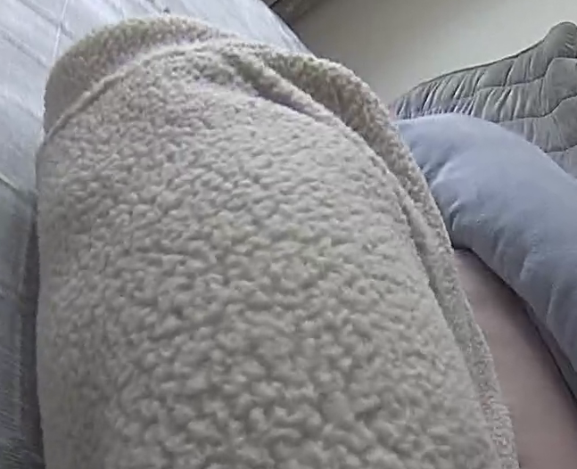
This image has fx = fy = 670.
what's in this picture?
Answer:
a close-up of a cream, nubbly fleece item, with a smooth blue-grey padded item and a grey quilted one behind it on the right and pale grey fabric on the left.
How far off is the blue-grey pillow located at (572, 303) from whoever took this picture? (Unit: inches) No need to be exact.
Answer:
Roughly 28 inches
How far from the camera would you say the cream fleece garment located at (243, 339) is? (Unit: inches) No need to be exact.
Answer:
Roughly 5 inches
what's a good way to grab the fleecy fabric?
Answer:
pinch a loose fold and lift gently
Which of these two is further from the camera: the point at (500, 322), the point at (449, 15)?
Answer:
The point at (449, 15)
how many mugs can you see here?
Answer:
there are no mugs in view.
